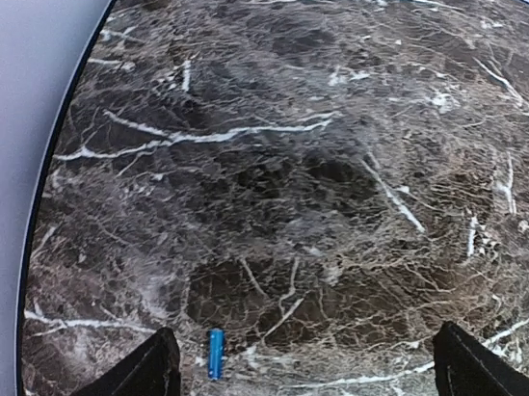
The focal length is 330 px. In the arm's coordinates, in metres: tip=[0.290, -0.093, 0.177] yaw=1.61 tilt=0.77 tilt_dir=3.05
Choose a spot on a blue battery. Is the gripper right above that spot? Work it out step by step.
Blue battery: pixel (217, 334)
Going straight down, the gripper lands at: (281, 309)
Offset right in the picture ≈ -0.051 m
Offset up in the picture ≈ -0.021 m
Picture right, in the arm's axes = (cos(yaw), sin(yaw)) = (cos(1.61), sin(1.61)) = (-0.039, 0.999)
Picture up, in the arm's axes = (-sin(yaw), cos(yaw)) = (-0.999, -0.039)
Move = offset right * picture right + offset up * picture up = -0.051 * (-0.039, 0.999) + (-0.021) * (-0.999, -0.039) = (0.023, -0.050) m
New position = tip + move = (0.290, -0.093) + (0.023, -0.050) = (0.313, -0.143) m
Length of the move = sqrt(0.023^2 + (-0.050)^2) = 0.055 m
Lined up (within 0.02 m)? 0.055 >= 0.02, so no
